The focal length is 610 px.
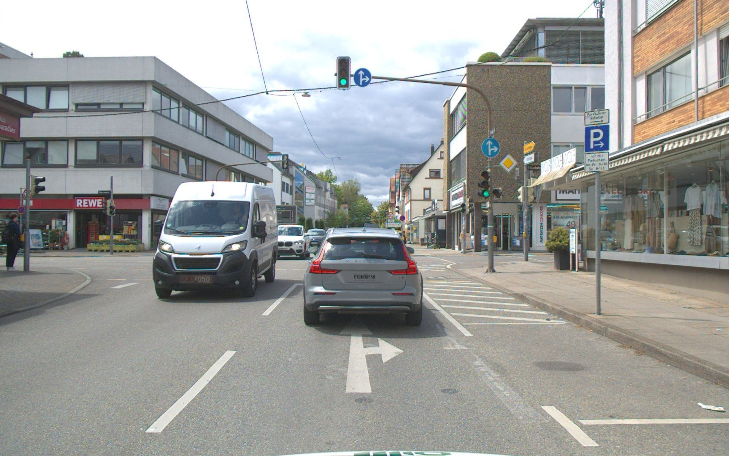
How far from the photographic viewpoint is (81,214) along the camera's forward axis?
4346cm

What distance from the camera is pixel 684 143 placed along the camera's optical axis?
11.6 metres

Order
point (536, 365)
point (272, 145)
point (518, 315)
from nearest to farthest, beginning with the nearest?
point (536, 365), point (518, 315), point (272, 145)

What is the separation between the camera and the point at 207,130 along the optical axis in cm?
5233

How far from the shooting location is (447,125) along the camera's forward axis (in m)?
46.7

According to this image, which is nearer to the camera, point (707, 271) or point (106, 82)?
point (707, 271)

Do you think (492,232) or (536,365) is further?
(492,232)

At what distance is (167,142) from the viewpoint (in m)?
42.8

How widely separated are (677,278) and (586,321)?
4586mm

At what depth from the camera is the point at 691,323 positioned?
9.00 metres

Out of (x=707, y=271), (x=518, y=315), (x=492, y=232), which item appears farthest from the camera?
(x=492, y=232)

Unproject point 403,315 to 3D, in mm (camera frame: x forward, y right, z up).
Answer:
(8941, 483, -1261)

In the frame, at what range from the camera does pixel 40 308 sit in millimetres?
11543

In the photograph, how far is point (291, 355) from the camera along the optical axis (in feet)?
24.1

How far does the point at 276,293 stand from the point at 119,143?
105 ft

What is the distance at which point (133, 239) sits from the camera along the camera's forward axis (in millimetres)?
43712

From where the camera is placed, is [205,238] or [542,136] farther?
[542,136]

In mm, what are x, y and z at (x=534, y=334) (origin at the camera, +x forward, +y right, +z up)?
(8862, 2364, -1526)

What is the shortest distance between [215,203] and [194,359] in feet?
23.8

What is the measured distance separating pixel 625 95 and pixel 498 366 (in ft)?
54.3

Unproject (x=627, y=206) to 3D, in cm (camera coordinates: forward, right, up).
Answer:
(1692, 710, 46)

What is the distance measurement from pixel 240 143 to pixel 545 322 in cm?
5543

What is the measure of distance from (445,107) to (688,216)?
1377 inches
